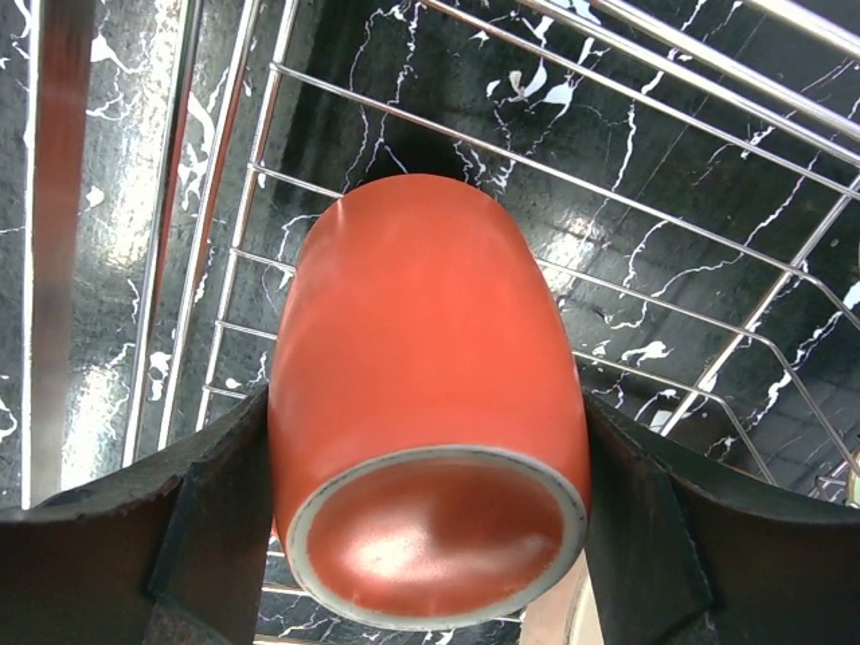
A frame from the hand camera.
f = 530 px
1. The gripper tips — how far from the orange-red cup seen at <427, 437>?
Estimated at 5.8 cm.
